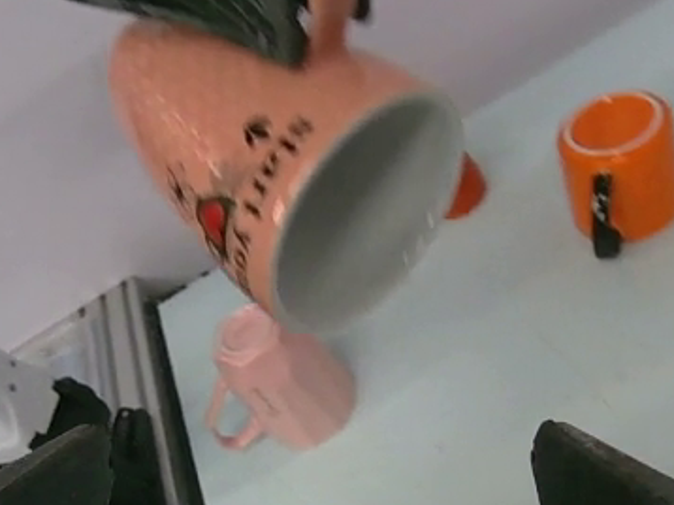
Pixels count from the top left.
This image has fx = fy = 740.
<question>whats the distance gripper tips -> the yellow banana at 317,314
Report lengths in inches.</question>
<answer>I can't find the yellow banana in this picture.</answer>
